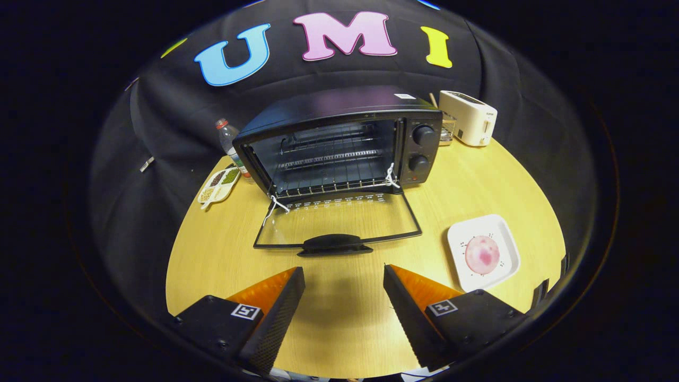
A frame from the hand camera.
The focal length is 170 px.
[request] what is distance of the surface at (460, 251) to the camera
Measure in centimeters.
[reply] 24.5
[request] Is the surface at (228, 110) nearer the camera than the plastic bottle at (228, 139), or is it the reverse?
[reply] plastic bottle at (228, 139)
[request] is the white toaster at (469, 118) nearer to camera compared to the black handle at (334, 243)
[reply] No.
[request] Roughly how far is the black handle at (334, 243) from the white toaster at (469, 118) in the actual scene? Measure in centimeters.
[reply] 51.6
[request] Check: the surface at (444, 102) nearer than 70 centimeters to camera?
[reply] Yes.
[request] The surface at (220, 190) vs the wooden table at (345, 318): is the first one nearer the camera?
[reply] No.
